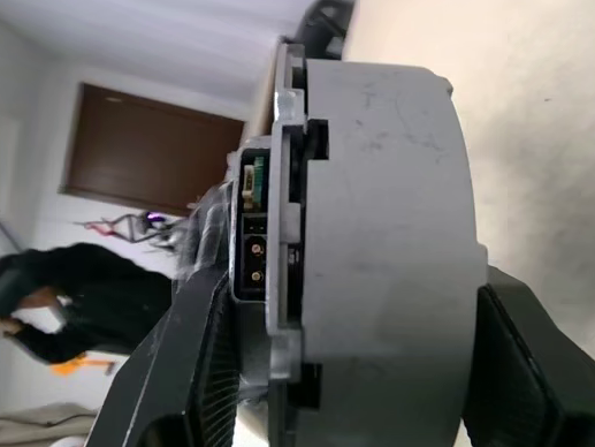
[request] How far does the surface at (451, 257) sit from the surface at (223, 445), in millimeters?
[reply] 47 mm
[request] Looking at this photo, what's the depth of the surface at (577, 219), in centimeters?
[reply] 18.1 cm
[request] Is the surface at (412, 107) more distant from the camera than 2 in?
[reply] yes
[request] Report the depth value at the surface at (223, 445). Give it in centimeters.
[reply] 7.2 cm
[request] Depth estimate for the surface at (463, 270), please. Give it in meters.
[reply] 0.071 m
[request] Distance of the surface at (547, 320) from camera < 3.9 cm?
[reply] no
